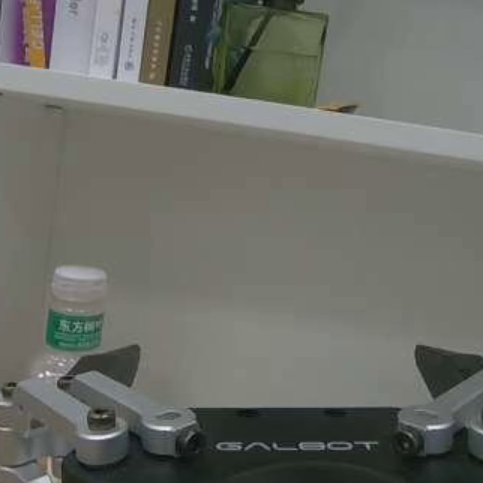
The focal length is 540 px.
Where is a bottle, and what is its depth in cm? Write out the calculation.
Location: (77, 288)
Endpoints: (47, 318), (103, 331)
Size in pixels = √((103 − 47)² + (331 − 318)²) = 57 px
True size ≈ 4.0 cm
Depth = focal length × true size / size in pixels = 540 × 4.0 / 57 = 37.9 cm
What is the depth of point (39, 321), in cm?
57.4
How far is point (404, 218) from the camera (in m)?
0.56
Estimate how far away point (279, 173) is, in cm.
55.7
